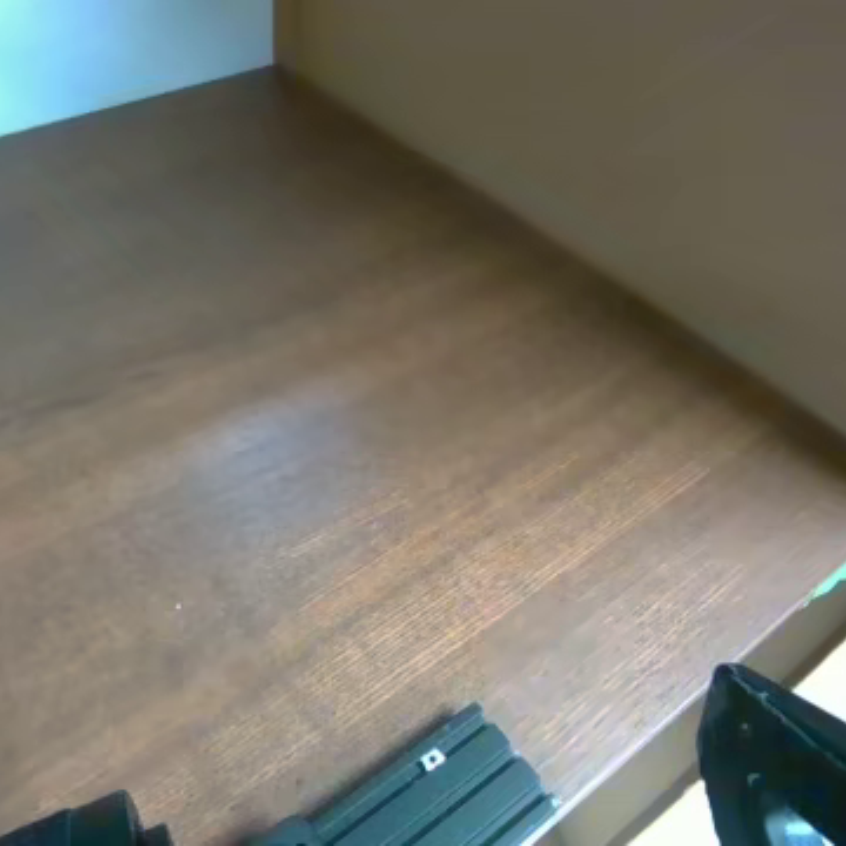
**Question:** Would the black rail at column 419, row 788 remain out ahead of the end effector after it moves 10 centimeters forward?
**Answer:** yes

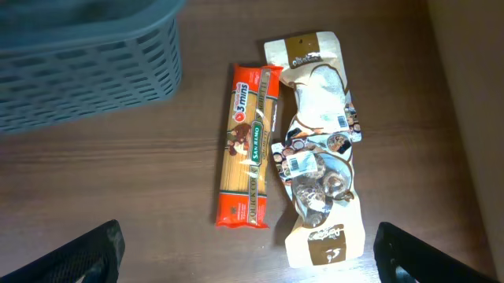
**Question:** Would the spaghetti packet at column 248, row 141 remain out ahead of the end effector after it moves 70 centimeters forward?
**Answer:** no

